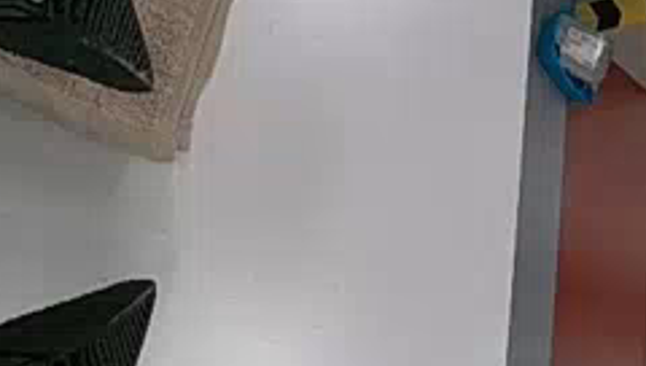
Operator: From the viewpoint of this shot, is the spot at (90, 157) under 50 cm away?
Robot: Yes.
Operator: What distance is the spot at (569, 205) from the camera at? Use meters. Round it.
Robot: Approximately 2.05 m.
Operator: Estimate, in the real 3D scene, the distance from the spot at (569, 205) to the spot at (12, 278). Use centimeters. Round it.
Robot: Approximately 209 cm.
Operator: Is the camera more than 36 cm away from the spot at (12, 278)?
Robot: No.
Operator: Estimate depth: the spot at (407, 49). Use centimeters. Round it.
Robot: Approximately 35 cm.
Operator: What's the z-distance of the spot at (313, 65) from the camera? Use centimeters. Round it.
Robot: Approximately 30 cm.
